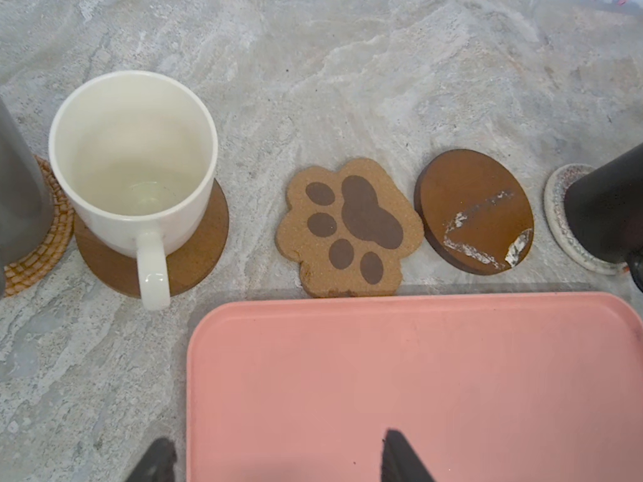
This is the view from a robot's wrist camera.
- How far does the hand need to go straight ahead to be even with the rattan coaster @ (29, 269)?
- 16.9 cm
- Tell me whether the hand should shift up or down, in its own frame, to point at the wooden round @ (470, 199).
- down
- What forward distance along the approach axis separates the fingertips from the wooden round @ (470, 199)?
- 26.1 cm
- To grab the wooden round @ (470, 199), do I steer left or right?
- right
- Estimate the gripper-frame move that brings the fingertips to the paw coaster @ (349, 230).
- right 6.1 cm; down 7.2 cm; forward 22.7 cm
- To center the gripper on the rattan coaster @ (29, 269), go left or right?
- left
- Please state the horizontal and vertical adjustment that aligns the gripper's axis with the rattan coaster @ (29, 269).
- left 16.0 cm; down 6.7 cm
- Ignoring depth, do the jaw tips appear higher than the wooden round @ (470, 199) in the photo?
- no
